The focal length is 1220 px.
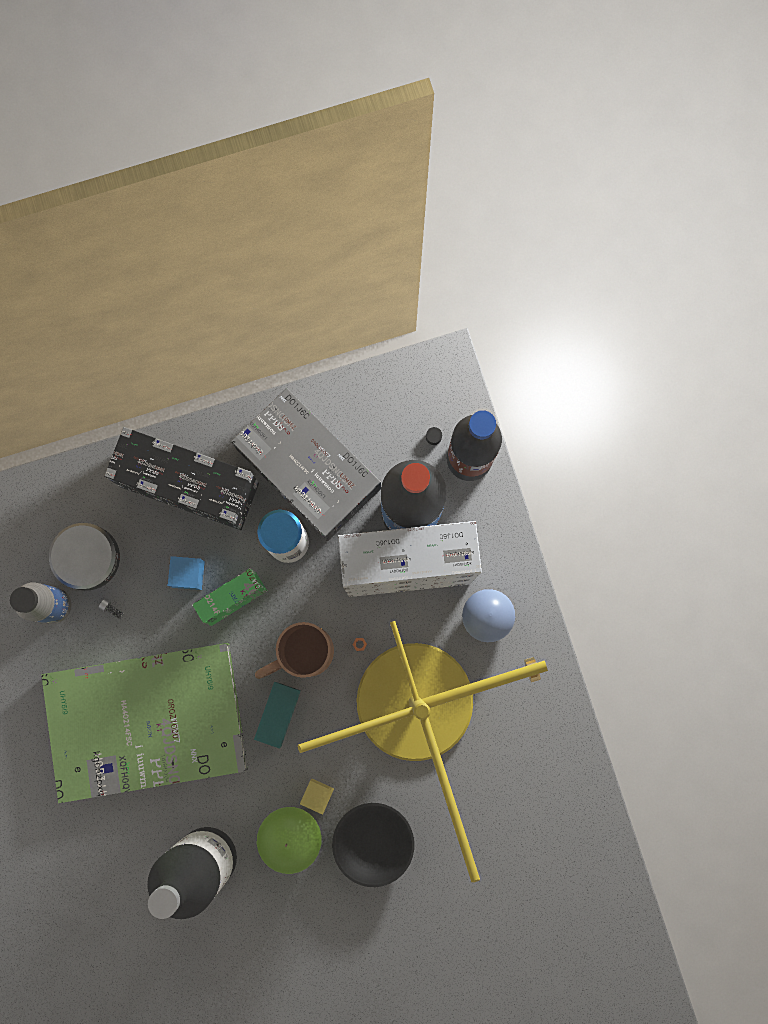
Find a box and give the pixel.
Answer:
[182, 478]

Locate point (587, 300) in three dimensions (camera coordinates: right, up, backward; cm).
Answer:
(39.7, 41.2, -238.0)

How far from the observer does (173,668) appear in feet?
5.048

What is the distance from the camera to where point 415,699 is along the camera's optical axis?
4.338ft

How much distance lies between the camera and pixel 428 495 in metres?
1.359

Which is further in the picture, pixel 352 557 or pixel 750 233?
pixel 750 233

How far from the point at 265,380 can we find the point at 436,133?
0.602 m

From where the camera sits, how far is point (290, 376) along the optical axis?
236.3 cm

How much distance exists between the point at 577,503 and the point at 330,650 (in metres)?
0.974

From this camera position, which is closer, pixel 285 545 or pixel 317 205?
pixel 285 545

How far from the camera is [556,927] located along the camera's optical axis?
1522 millimetres

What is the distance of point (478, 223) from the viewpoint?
2.400m

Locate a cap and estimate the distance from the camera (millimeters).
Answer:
(433,436), 1585 millimeters

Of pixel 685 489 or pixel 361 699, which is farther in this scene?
pixel 685 489

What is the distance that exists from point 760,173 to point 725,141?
0.309ft

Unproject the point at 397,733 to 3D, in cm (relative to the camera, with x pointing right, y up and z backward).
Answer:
(1.7, -28.0, -154.0)

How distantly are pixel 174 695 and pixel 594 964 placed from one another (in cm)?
62.1

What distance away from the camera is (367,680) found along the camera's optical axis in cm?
154.8

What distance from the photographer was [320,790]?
1514 millimetres
